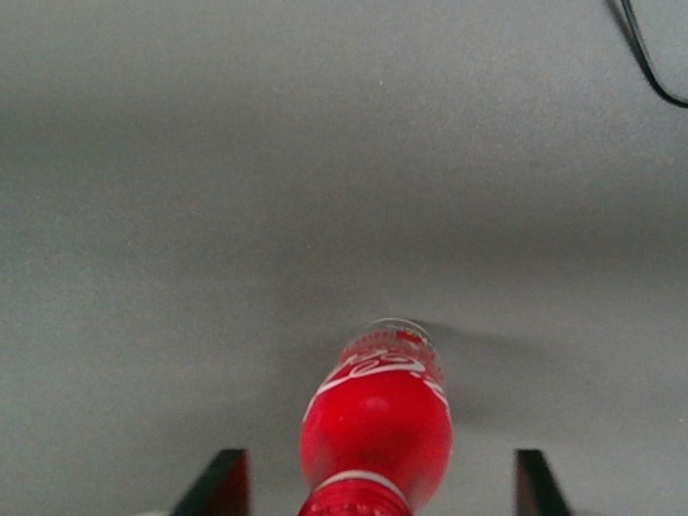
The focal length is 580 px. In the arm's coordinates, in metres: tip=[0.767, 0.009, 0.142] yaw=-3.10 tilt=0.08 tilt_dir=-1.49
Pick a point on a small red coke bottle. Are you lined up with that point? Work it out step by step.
Small red coke bottle: pixel (378, 435)
Where the gripper would land: (373, 470)
Gap right in the image ≈ 0.001 m
Gap up in the image ≈ 0.008 m
Image right, in the arm's axes = (cos(yaw), sin(yaw)) = (cos(-3.10), sin(-3.10)) = (-0.999, -0.042)
Image up, in the arm's axes = (-sin(yaw), cos(yaw)) = (0.042, -0.999)
Move = gap right × image right + gap up × image up = 0.001 × (-0.999, -0.042) + 0.008 × (0.042, -0.999) = (-0.001, -0.008) m
Goal = tip + move = (0.767, 0.009) + (-0.001, -0.008) = (0.766, 0.001) m
Length of the move = √((-0.001)² + (-0.008)²) = 0.008 m
Lined up (within 0.02 m)? 0.008 < 0.02, so yes
